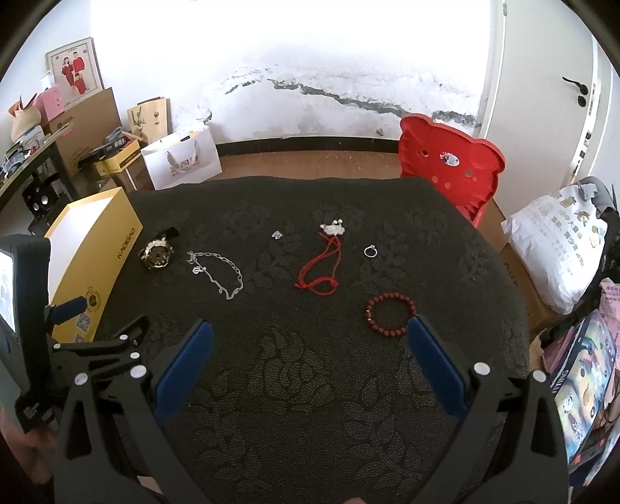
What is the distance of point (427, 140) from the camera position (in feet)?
1.813

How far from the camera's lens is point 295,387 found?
0.229 metres

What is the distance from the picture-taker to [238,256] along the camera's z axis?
1.156 ft

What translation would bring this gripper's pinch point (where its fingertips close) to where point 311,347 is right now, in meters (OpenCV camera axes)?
(-0.001, 0.072, 0.131)

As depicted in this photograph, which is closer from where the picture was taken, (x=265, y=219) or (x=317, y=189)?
(x=265, y=219)

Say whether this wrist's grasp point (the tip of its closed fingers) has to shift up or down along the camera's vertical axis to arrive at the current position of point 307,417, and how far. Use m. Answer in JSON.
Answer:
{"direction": "down", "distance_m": 0.134}

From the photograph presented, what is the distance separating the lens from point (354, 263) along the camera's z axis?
339 mm

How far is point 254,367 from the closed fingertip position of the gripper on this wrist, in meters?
0.161

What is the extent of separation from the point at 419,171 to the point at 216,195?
0.597m

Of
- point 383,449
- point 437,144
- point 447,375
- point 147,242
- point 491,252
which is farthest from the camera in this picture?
point 437,144

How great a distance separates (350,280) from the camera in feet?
1.049

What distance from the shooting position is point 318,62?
1.100 metres

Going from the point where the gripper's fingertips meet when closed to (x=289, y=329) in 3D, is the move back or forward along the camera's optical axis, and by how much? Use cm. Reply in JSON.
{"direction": "forward", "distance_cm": 14.6}

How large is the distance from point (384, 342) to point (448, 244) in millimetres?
215

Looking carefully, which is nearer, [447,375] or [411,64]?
[447,375]

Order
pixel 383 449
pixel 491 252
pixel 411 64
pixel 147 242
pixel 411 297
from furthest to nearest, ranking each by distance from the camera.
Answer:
pixel 411 64 → pixel 147 242 → pixel 491 252 → pixel 411 297 → pixel 383 449

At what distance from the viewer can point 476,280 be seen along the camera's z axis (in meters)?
0.308

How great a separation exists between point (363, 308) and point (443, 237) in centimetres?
20.7

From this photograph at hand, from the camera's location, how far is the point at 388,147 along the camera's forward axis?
59.22 inches

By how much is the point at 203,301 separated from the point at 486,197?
0.770m

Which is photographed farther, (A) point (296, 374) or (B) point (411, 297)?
(B) point (411, 297)

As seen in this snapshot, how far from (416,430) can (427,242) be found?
0.936ft

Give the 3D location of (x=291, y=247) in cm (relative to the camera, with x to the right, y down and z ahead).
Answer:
(-3.0, -1.1, 36.1)

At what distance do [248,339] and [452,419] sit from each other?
0.861ft

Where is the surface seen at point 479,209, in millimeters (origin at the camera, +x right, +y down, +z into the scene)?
(543, -142, 618)

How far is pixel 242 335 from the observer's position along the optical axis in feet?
0.885

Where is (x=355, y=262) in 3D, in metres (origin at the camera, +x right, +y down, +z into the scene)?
(0.063, 0.012, 0.340)
